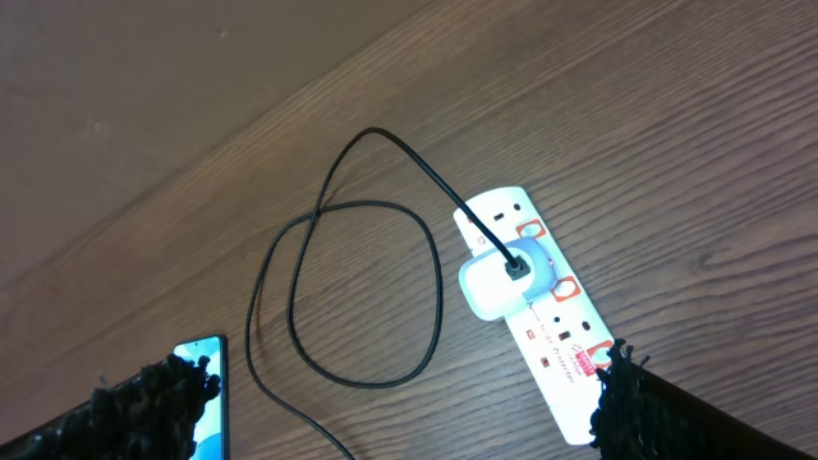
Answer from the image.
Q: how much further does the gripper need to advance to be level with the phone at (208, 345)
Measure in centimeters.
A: ~29.3 cm.
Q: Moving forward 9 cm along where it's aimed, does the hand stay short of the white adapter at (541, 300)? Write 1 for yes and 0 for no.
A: 1
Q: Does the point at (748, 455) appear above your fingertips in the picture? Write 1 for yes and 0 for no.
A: 0.
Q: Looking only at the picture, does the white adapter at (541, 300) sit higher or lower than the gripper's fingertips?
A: Higher.
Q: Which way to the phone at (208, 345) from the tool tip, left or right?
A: Left.
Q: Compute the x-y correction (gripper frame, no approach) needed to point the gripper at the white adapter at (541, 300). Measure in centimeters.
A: Right 10.5 cm and down 11.5 cm.
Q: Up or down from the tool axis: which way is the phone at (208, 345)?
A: Down.
